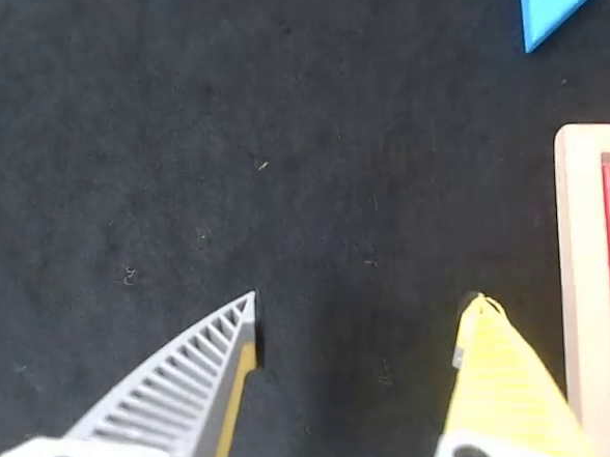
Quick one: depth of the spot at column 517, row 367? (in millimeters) 100
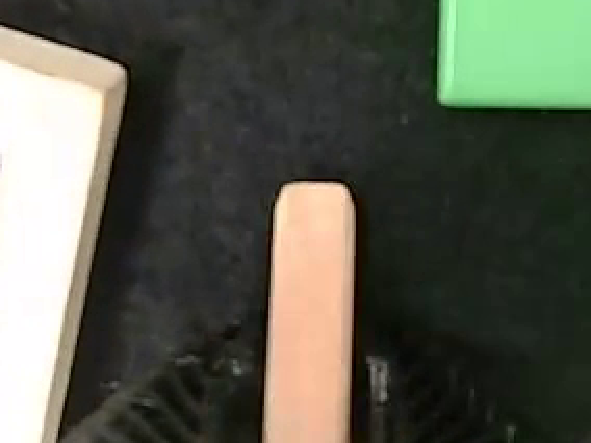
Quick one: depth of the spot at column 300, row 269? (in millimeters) 108
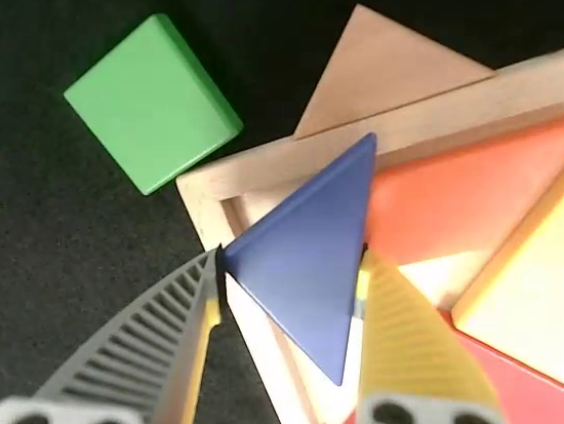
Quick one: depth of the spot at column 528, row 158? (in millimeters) 109
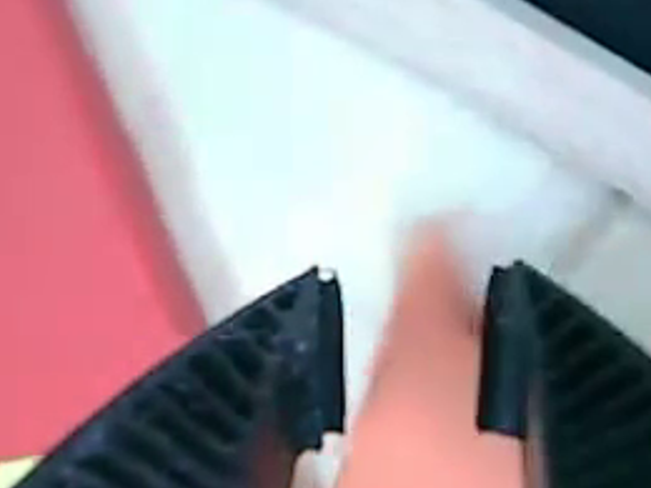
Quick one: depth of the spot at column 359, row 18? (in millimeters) 117
